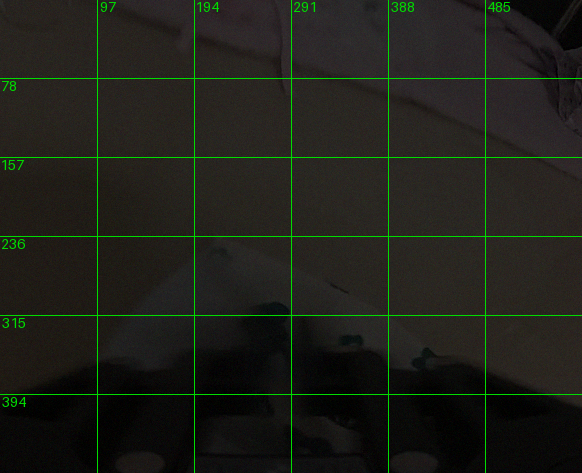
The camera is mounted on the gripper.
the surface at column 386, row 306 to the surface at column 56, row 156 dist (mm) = 183
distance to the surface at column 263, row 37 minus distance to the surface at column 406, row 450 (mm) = 265
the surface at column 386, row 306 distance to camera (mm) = 235
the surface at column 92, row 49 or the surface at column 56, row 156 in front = surface at column 56, row 156
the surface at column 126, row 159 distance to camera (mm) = 227
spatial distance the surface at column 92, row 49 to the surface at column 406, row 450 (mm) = 294
